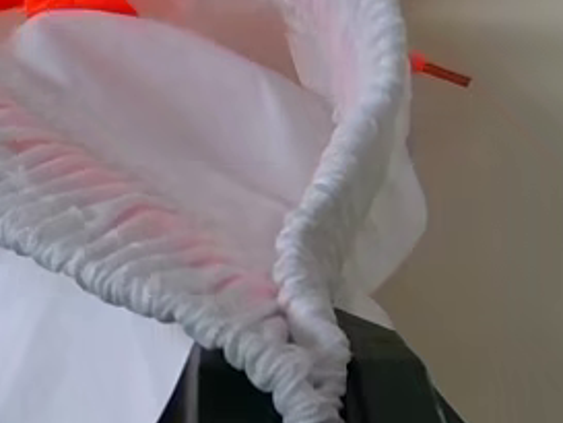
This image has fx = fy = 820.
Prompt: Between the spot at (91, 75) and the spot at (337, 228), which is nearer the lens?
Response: The spot at (337, 228).

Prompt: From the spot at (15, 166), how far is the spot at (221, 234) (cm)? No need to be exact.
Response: 2 centimeters.

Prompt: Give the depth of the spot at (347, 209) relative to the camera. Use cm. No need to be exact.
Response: 8 centimeters.

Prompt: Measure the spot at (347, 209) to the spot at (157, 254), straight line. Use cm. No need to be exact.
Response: 2 centimeters.

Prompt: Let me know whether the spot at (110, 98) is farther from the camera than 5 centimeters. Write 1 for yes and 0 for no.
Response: 1

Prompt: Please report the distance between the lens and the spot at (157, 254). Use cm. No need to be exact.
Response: 7 centimeters.

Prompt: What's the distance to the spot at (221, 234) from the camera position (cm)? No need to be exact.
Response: 8 centimeters.

